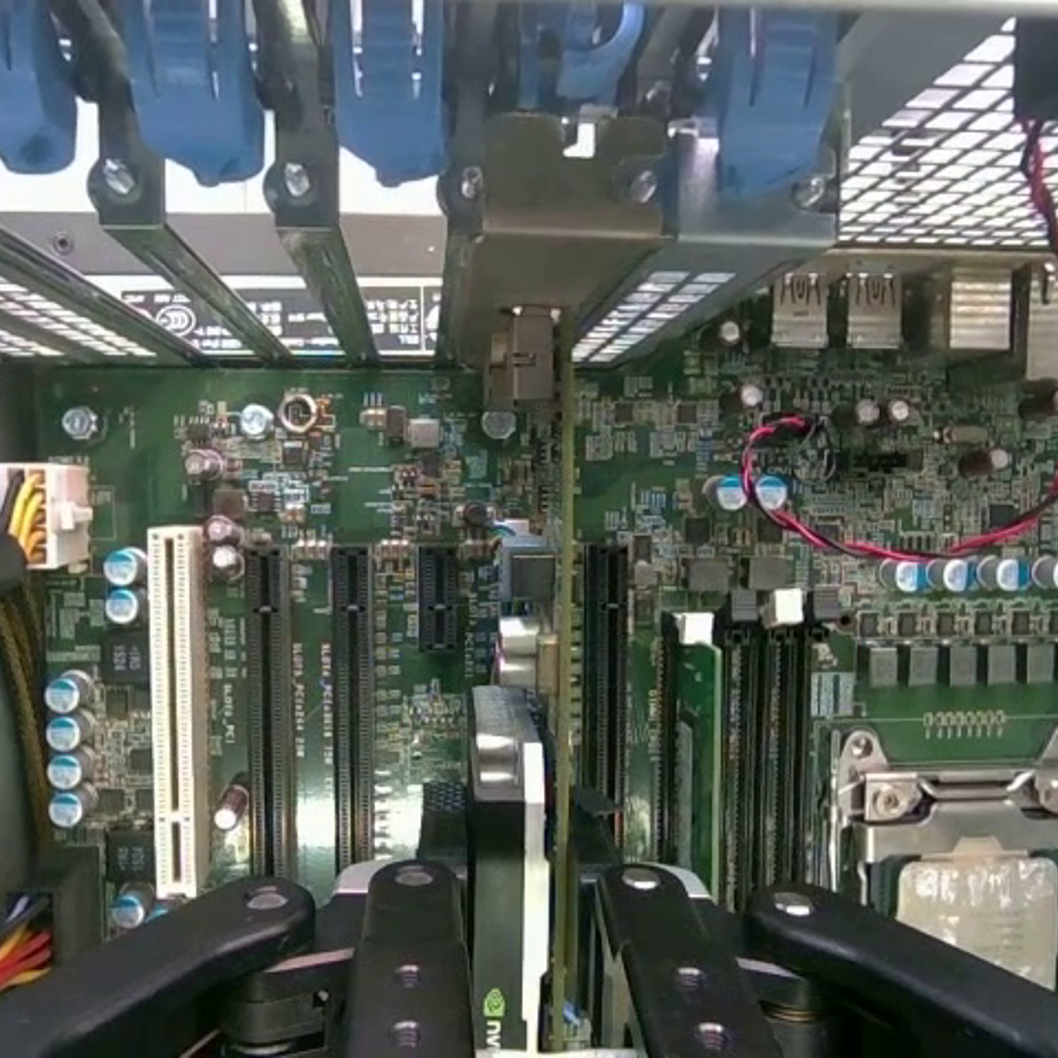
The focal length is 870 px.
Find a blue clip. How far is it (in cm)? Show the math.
Pixel: (386, 80)
Edges: (336, 93), (441, 93)
Apparent span = 441 − 336 = 105 px
True span ≈ 1.1 cm
Depth = focal length × true span ÷ apparent span = 870 × 1.1 ÷ 105 = 9.1 cm
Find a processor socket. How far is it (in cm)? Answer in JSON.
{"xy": [973, 882], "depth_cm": 21.9}
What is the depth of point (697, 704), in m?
0.204
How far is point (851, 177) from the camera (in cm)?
14.1
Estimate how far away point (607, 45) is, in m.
0.091
